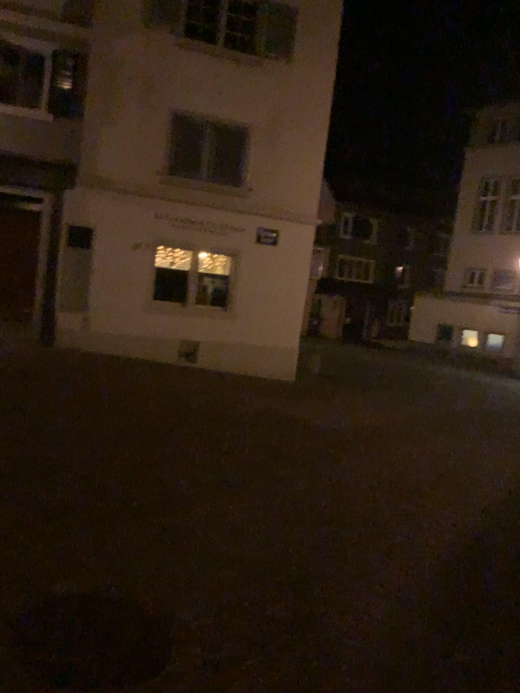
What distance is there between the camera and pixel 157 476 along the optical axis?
488 cm

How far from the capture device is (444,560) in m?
4.37

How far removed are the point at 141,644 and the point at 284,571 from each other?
4.09 feet

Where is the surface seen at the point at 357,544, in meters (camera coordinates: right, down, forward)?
(0.74, 1.55, 4.36)

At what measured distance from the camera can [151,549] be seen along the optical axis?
360 centimetres

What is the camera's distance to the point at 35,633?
8.48 ft

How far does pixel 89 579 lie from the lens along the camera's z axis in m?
3.11

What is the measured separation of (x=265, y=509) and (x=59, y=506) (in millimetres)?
1604

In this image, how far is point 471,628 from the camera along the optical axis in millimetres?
3414

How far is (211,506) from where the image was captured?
450 centimetres

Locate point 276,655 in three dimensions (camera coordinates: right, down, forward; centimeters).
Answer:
(8, 152, 279)

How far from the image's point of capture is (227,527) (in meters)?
4.17

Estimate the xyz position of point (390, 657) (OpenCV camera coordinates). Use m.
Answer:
(0.68, 1.65, 2.99)

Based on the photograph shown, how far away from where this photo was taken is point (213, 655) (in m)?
2.70
